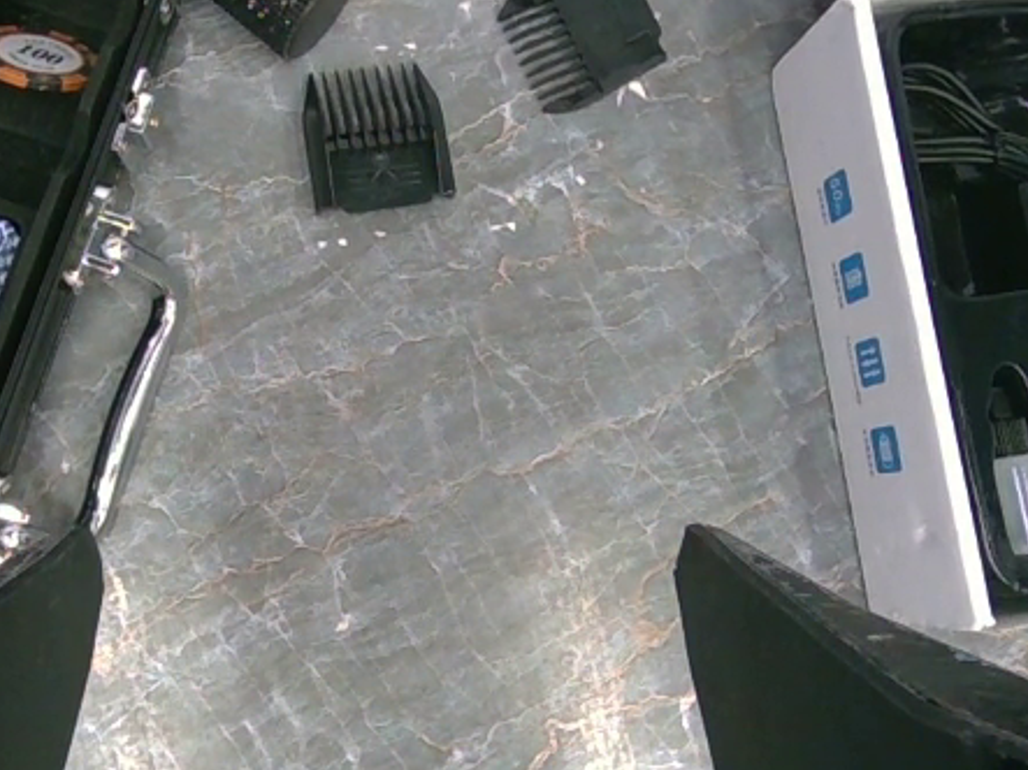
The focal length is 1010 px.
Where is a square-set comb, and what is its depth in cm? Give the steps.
Pixel: (374, 135)
Opposite edges: (307, 147), (443, 127)
Size in the image = √((443 - 307)² + (147 - 127)²) = 137 px
True size ≈ 4.8 cm
Depth = focal length · true size / size in the image = 1010 · 4.8 / 137 = 35.4 cm
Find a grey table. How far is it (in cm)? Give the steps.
Pixel: (423, 520)
Opposite edges: (154, 426), (827, 426)
Size in the image = 827 - 154 = 673 px
True size ≈ 24.0 cm
Depth = focal length · true size / size in the image = 1010 · 24.0 / 673 = 36.0 cm
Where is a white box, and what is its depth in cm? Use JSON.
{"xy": [855, 221], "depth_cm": 33.4}
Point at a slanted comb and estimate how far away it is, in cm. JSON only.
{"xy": [581, 22], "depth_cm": 36.1}
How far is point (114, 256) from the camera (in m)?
0.31
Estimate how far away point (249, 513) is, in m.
0.34
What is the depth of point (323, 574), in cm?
34.1
